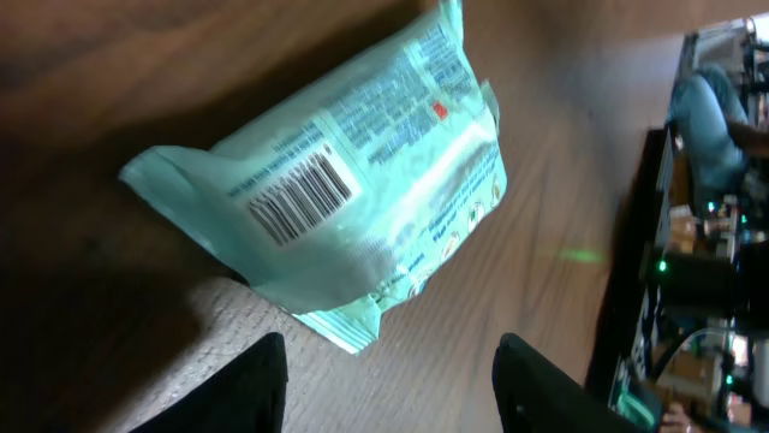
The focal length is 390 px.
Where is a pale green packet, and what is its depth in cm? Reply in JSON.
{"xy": [359, 156], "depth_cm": 10.1}
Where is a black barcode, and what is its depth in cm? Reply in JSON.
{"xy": [304, 197], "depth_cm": 9.1}
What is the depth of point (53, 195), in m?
0.078
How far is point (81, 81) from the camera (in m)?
0.080
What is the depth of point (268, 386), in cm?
8.9
